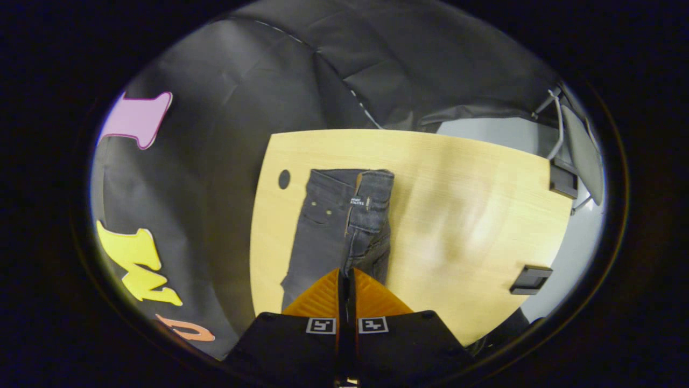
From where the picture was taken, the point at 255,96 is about 37.9 cm away.
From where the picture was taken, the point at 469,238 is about 20.4 cm away.
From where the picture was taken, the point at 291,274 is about 39.1 cm away.
